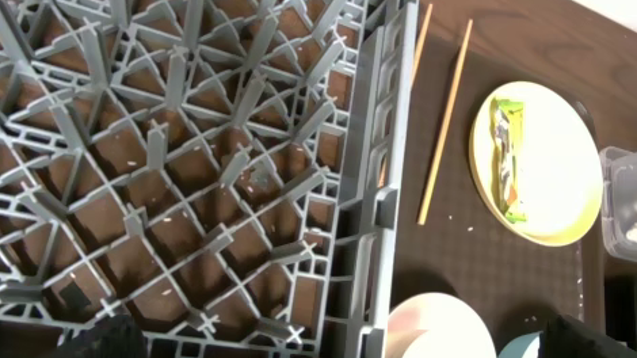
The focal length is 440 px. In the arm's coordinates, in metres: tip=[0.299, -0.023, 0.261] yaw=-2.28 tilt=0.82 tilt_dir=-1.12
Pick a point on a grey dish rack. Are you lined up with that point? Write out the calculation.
Grey dish rack: pixel (153, 83)
Going straight down, the gripper lands at: (198, 317)
Offset right in the image ≈ -0.049 m
Offset up in the image ≈ 0.179 m
Image right, in the arm's axes = (cos(yaw), sin(yaw)) = (cos(-2.28), sin(-2.28)) = (-0.651, -0.759)
Image up, in the arm's axes = (-sin(yaw), cos(yaw)) = (0.759, -0.651)
Move = offset right * image right + offset up * image up = -0.049 * (-0.651, -0.759) + 0.179 * (0.759, -0.651) = (0.168, -0.079) m
Goal = tip + move = (0.299, -0.023) + (0.168, -0.079) = (0.467, -0.102) m
Length of the move = sqrt(0.168^2 + (-0.079)^2) = 0.186 m
Lined up (within 0.02 m)? 0.186 >= 0.02, so no
